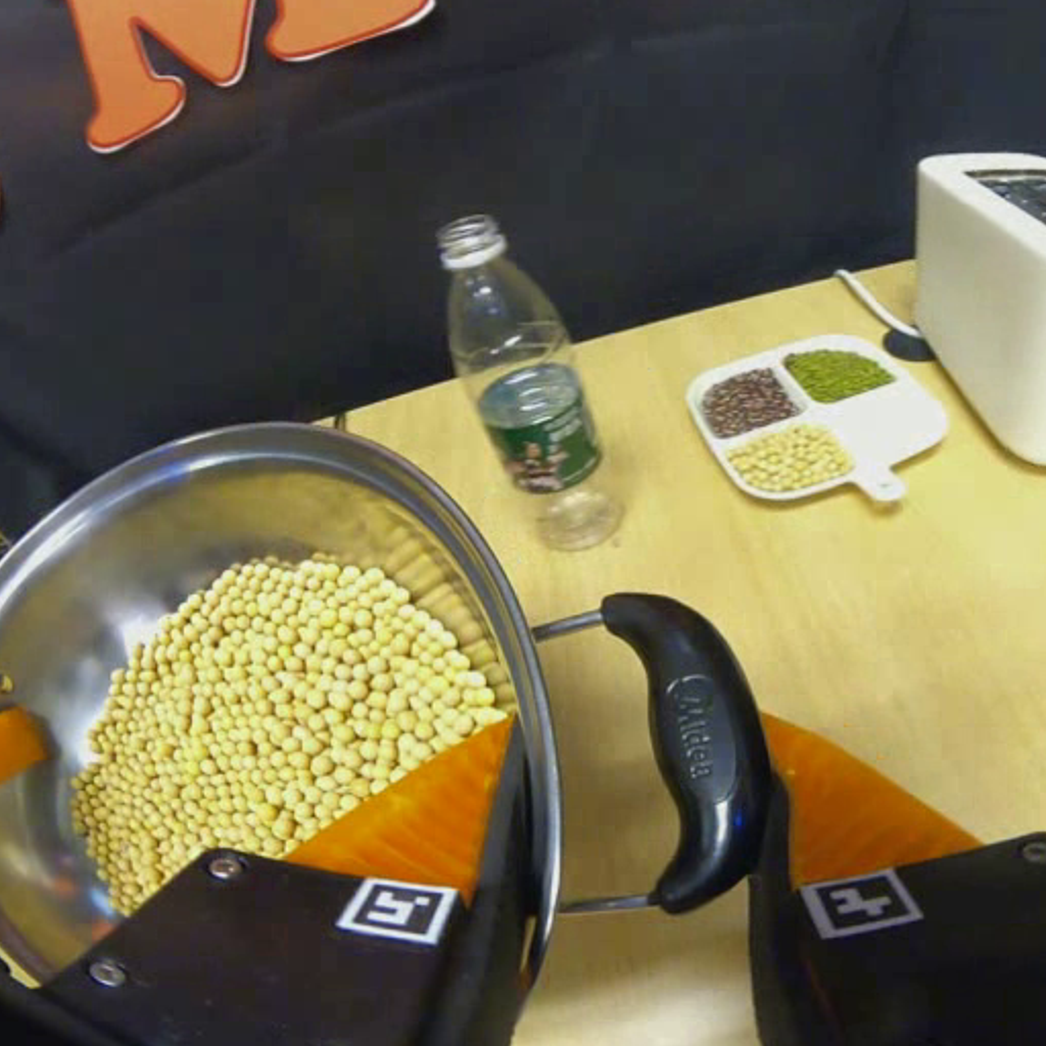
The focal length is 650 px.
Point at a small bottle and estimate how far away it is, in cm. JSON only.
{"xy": [509, 338], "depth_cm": 29.9}
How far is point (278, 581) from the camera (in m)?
0.219
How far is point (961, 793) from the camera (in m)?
0.216
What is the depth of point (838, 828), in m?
0.083
